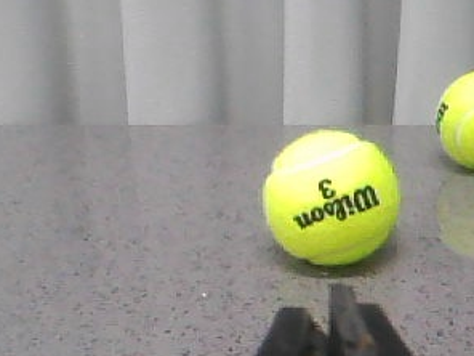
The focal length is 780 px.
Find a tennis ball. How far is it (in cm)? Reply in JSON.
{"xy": [332, 199], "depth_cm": 36.7}
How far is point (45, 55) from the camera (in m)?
0.67
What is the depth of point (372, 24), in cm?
64.7
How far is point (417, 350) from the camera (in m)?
0.32
